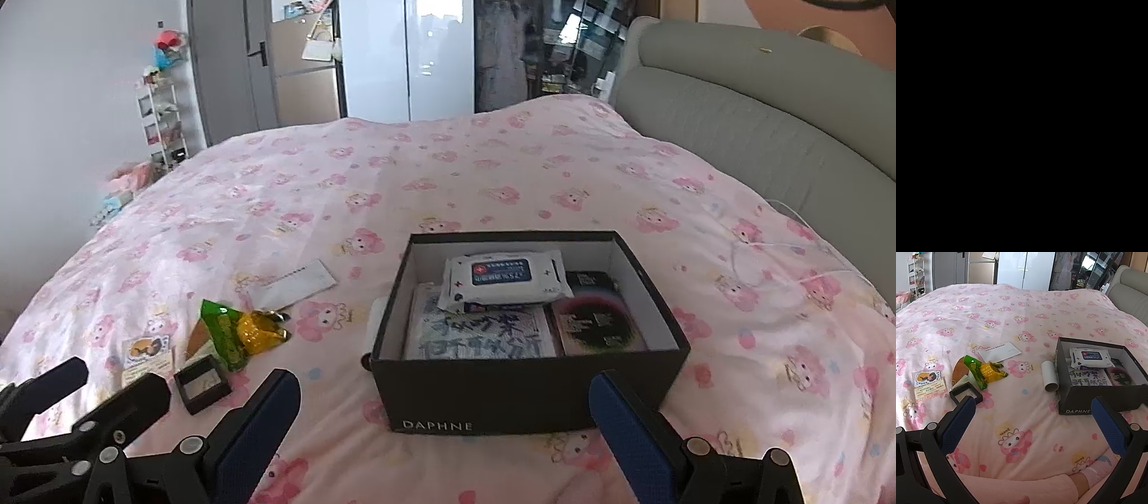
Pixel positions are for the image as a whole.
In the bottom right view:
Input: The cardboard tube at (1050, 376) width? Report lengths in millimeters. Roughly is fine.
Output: about 45 millimetres
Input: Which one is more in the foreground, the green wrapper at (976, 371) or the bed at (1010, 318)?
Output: the green wrapper
